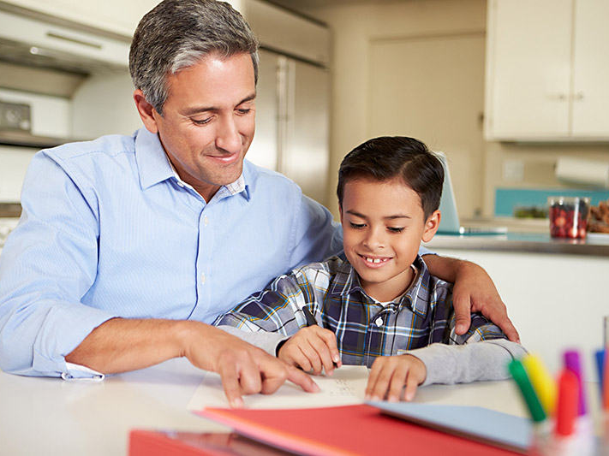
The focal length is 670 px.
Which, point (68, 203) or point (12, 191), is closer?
point (68, 203)

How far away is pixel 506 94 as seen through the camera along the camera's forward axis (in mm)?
4192

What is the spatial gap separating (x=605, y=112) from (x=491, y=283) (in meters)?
3.23

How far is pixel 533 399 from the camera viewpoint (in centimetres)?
36

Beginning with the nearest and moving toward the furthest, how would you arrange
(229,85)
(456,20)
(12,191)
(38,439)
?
(38,439), (229,85), (12,191), (456,20)

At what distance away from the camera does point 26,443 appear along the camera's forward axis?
67 cm

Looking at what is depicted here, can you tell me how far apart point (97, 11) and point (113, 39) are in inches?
6.9

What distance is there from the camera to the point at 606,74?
396cm

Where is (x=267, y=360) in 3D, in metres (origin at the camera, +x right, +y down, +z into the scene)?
(-0.04, 0.16, 0.81)

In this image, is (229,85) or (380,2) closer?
(229,85)

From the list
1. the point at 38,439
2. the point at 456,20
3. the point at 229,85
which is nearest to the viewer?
the point at 38,439

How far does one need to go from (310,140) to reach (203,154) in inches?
153

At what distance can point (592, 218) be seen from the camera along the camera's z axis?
2.35m

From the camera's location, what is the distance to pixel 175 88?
1.12 metres

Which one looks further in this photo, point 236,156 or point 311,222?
point 311,222

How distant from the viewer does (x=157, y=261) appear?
3.95ft

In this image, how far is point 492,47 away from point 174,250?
350 centimetres

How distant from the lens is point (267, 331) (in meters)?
1.22

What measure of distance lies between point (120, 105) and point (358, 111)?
2.27m

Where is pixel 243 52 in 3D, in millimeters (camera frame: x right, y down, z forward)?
(-103, -297, 1132)

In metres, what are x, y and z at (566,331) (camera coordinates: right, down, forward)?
(0.78, 0.31, 1.99)

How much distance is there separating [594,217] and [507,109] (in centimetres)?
201

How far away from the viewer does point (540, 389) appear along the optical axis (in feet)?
1.18
